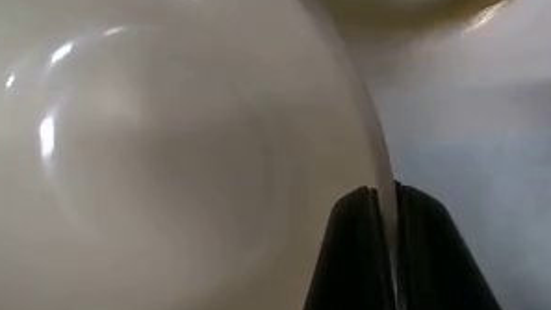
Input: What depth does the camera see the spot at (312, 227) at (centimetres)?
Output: Around 17 centimetres.
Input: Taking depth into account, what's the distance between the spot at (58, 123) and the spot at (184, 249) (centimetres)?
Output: About 6 centimetres, straight-line.
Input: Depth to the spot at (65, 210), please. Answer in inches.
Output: The camera is 8 inches from the spot at (65, 210).
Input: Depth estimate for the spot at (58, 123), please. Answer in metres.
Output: Maybe 0.20 metres.
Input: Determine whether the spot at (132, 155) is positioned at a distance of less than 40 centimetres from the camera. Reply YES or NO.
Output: YES
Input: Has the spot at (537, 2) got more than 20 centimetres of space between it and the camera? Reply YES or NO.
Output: YES
